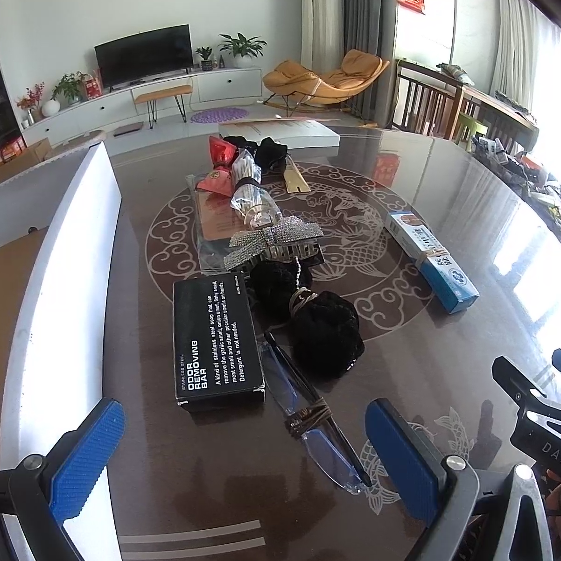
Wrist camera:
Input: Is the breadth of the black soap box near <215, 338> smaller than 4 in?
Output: Yes
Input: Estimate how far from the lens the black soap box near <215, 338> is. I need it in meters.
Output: About 0.201 m from the camera.
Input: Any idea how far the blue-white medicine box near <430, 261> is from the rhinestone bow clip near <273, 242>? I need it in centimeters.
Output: My estimate is 17.2 cm.
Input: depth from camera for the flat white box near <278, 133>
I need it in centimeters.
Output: 44.7 cm.
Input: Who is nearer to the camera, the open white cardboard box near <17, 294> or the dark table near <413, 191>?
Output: It looks like the open white cardboard box is nearer.
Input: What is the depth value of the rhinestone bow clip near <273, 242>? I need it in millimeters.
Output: Maybe 236 mm.
